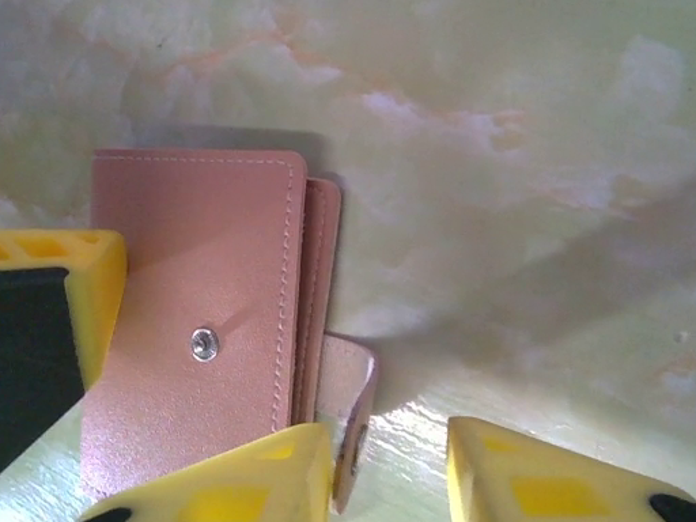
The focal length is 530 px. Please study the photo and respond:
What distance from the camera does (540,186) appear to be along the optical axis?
118 millimetres

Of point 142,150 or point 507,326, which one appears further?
point 142,150

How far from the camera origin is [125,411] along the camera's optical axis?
0.540 ft

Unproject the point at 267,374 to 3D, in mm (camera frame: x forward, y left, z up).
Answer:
(143, 21, -30)

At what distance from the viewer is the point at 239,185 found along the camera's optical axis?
141mm

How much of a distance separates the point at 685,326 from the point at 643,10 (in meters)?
0.068

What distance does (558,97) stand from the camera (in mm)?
114

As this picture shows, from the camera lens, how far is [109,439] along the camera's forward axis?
16.9 cm

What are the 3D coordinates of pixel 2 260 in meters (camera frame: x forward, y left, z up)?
(0.117, 0.074, 0.000)

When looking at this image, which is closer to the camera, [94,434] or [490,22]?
[490,22]

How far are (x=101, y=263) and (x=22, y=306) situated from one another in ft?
0.076

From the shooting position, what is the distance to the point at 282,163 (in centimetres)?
13.8

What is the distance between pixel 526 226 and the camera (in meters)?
0.120

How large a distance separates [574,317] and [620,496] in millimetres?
60

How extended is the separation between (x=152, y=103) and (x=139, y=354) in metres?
0.076

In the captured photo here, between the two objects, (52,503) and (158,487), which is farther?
(52,503)

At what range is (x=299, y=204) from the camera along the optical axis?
13.6 cm

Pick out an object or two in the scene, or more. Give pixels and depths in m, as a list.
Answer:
- small snap stud (207, 343): 0.149 m
